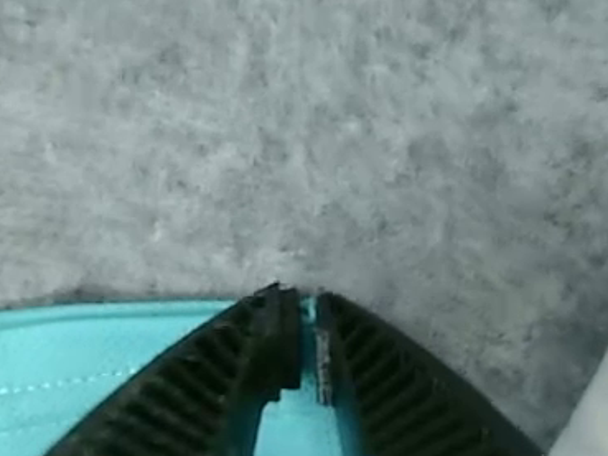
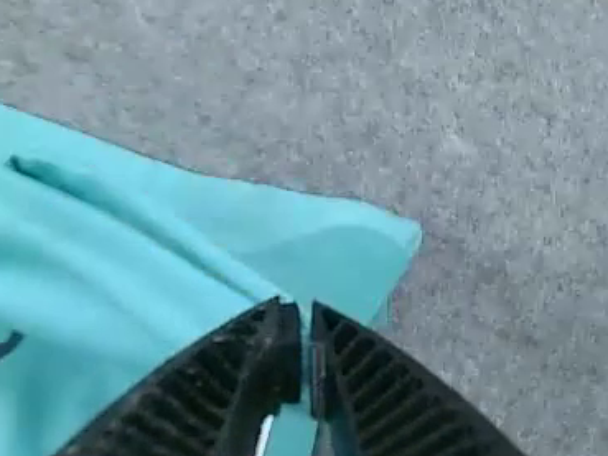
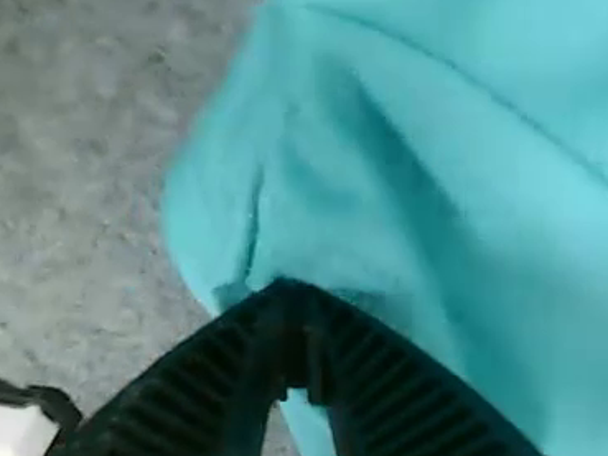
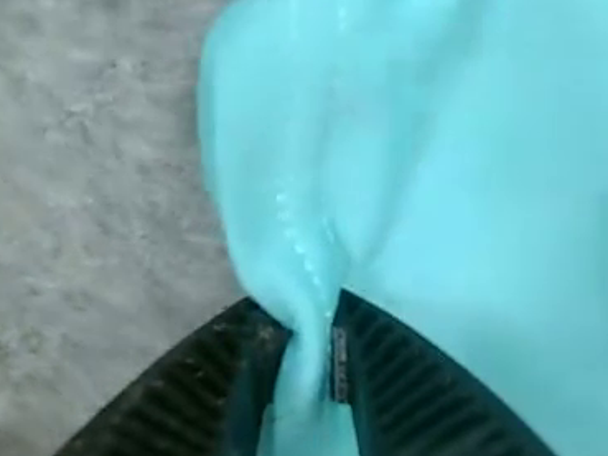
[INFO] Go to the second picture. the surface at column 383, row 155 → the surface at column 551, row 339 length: 104 millimeters
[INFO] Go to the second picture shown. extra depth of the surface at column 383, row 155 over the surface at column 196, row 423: 202 millimeters
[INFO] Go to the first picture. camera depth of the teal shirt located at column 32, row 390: 127 millimeters
